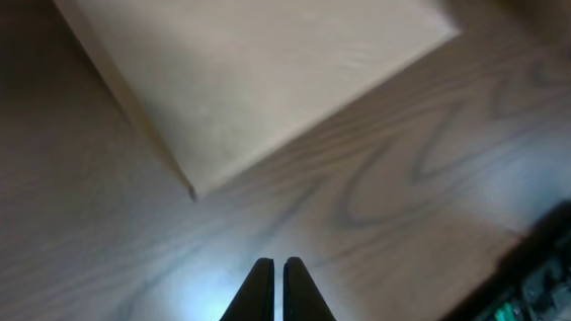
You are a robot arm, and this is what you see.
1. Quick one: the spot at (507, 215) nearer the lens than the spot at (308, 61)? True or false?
False.
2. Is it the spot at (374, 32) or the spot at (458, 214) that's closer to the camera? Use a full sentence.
Of the spot at (374, 32) and the spot at (458, 214), the camera is closer to the spot at (374, 32).
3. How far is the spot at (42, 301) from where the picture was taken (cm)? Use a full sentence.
The camera is separated from the spot at (42, 301) by 20.9 cm.
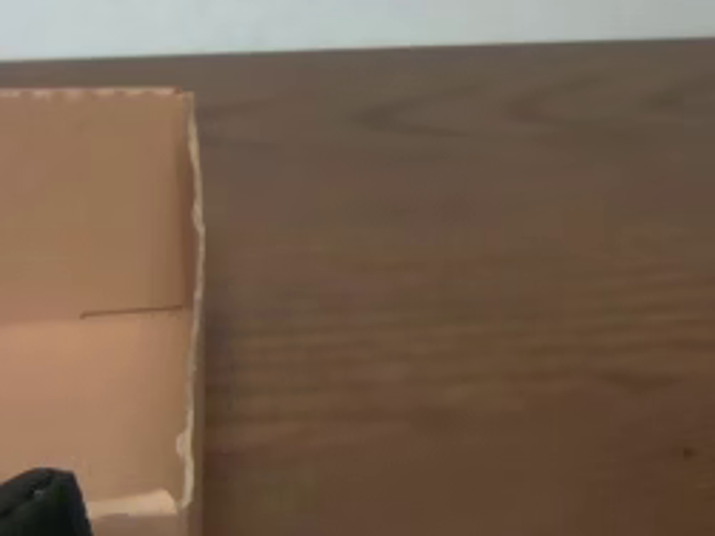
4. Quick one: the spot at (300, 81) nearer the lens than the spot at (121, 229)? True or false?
False.
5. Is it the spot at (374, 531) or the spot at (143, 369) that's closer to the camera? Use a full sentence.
Of the spot at (374, 531) and the spot at (143, 369), the camera is closer to the spot at (374, 531).
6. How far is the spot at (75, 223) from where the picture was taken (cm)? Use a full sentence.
The camera is separated from the spot at (75, 223) by 36.6 cm.
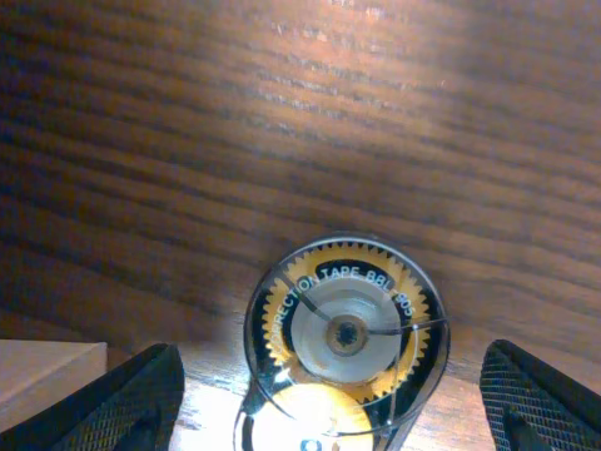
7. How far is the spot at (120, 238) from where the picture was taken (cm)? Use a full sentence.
The camera is separated from the spot at (120, 238) by 11.0 cm.
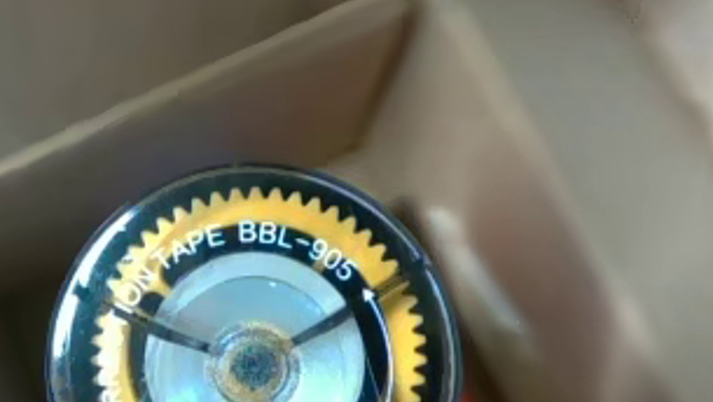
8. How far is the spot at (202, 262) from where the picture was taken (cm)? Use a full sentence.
The camera is separated from the spot at (202, 262) by 8.4 cm.
